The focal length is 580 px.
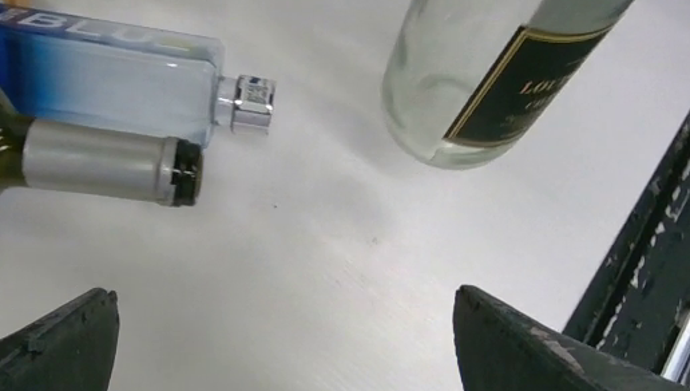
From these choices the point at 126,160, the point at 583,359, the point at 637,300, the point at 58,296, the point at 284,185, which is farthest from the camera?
the point at 637,300

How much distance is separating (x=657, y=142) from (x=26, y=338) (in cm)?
49.1

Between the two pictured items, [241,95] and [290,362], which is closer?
[241,95]

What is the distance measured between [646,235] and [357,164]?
0.224 m

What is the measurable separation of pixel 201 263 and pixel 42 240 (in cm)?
10.4

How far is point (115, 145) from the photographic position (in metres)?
0.225

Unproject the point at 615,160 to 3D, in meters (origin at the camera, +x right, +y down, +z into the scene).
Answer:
(0.207, -0.027, 0.467)

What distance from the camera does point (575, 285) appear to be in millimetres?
427

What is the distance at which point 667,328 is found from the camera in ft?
1.407

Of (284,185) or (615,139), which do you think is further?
(615,139)

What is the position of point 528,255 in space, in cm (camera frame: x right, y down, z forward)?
(13.0, 4.3, 42.6)

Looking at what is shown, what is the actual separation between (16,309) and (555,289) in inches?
14.32

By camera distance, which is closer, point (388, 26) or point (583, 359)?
point (583, 359)

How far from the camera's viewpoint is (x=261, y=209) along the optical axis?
15.54 inches

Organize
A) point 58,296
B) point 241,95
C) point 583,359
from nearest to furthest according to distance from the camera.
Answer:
point 583,359 < point 241,95 < point 58,296

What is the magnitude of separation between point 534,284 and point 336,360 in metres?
0.153

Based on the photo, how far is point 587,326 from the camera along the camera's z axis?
42.0 cm

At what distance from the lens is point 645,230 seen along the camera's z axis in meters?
0.453

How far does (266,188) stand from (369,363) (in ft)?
0.450

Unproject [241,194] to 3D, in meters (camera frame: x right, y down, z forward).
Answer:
(-0.072, 0.000, 0.395)

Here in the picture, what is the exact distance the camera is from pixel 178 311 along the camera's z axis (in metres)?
0.362

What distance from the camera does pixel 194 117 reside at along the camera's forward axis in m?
0.318

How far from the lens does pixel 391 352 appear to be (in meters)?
0.383
